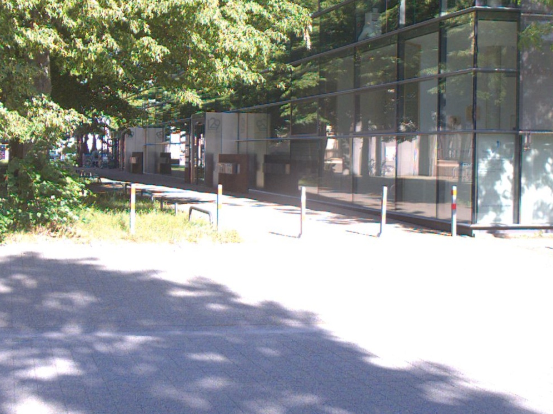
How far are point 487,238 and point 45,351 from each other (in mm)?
10617

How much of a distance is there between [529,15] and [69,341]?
39.2ft

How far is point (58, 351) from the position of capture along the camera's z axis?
7.54 m

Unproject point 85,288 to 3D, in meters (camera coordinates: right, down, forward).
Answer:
(-2.31, 0.95, 10.71)

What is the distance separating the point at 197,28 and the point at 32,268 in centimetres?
557

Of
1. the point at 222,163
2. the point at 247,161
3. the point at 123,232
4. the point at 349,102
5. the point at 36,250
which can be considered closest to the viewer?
the point at 36,250

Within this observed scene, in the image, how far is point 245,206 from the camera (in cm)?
2348

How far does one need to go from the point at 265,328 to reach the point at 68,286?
9.77 feet

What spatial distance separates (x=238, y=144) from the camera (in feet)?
109

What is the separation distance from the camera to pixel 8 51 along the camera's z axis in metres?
13.0

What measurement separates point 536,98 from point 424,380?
11.3 m

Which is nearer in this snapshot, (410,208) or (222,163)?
(410,208)

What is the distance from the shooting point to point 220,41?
54.1 ft

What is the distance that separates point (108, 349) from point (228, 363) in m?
1.09

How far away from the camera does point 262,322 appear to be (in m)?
9.31

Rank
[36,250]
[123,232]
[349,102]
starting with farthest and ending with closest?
[349,102] > [123,232] > [36,250]

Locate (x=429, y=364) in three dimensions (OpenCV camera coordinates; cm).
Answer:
(125, 123, 752)

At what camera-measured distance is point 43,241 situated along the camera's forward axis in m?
14.5

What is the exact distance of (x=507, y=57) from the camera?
20.8 meters

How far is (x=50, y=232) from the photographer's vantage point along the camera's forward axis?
1487cm

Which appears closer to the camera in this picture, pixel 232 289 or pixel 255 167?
pixel 232 289

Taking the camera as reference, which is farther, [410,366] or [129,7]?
[129,7]

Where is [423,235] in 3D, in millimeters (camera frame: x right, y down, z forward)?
(2731, 492, 17086)
